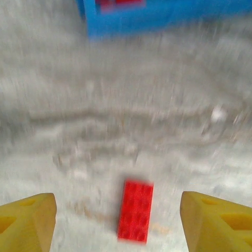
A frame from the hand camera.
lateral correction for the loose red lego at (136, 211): Right.
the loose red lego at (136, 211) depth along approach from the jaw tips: 9 cm.
